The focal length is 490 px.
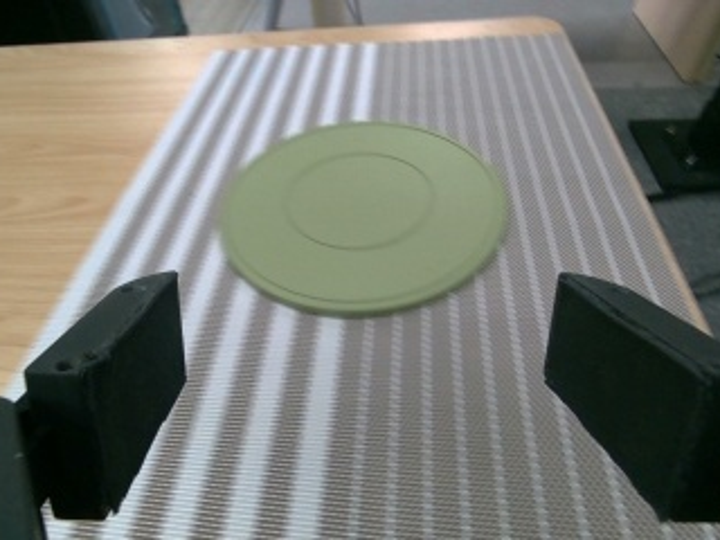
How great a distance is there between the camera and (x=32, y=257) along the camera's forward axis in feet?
0.880

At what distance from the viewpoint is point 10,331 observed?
234 millimetres

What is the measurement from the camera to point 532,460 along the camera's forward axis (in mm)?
183

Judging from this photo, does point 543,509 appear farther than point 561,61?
No

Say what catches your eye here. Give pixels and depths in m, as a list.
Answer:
- flat green plate (365, 214): 0.271 m
- grey striped mat (390, 406): 0.199 m

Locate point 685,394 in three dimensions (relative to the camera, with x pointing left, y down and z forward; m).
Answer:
(-0.042, 0.016, 0.066)

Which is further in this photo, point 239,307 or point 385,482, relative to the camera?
point 239,307

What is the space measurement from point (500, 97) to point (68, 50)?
16.38 inches

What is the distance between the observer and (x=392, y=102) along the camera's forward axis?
357 millimetres

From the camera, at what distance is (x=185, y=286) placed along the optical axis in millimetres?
248

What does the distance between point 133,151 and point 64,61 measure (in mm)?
206

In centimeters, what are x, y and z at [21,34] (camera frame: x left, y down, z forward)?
(91.4, -63.6, 124.7)

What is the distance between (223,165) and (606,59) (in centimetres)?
181.0

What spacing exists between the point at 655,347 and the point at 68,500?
0.275 feet

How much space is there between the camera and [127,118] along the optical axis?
0.367 metres

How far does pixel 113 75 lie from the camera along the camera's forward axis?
1.382 ft

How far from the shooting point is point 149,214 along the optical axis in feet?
0.942

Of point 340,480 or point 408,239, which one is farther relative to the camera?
point 408,239
